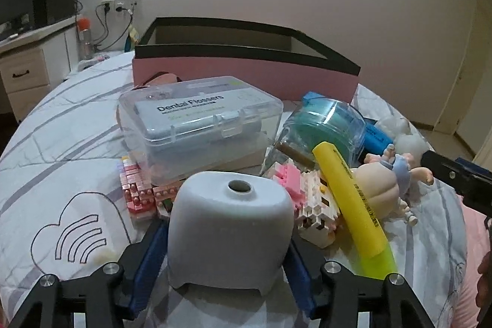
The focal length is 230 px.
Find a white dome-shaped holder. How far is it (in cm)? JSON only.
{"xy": [231, 228], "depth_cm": 8.2}
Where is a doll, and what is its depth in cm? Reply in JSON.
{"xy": [382, 183], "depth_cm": 11.9}
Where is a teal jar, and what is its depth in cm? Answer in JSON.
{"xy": [326, 126], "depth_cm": 16.0}
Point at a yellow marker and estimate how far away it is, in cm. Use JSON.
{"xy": [352, 209], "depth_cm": 10.9}
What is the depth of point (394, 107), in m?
1.837
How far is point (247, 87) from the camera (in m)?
0.148
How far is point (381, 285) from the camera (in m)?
0.062
